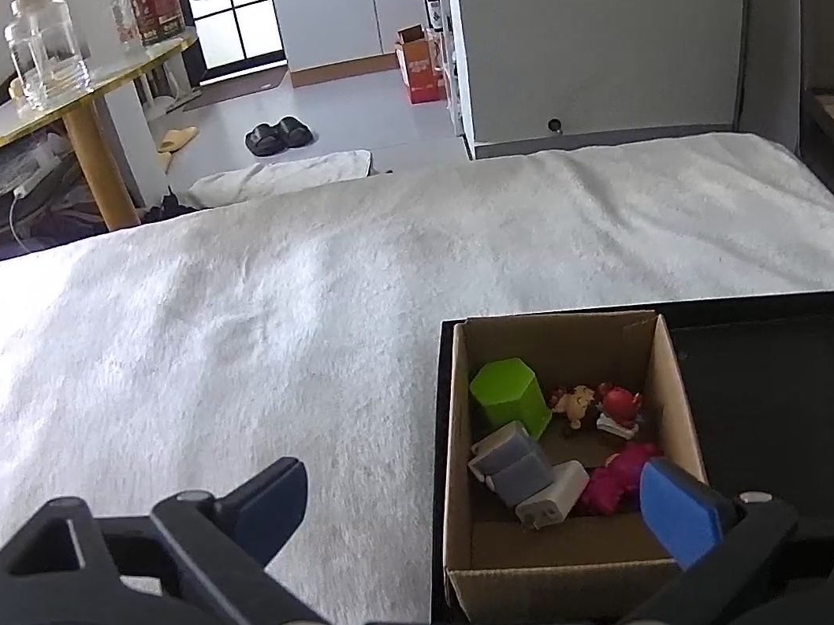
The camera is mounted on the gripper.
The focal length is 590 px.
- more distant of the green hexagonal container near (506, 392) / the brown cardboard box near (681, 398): green hexagonal container
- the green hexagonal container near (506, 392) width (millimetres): 43
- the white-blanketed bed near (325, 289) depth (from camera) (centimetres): 61.2
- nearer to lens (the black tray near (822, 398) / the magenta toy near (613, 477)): magenta toy
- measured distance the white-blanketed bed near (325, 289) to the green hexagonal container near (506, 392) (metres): 0.298
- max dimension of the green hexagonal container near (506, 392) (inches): 2.5
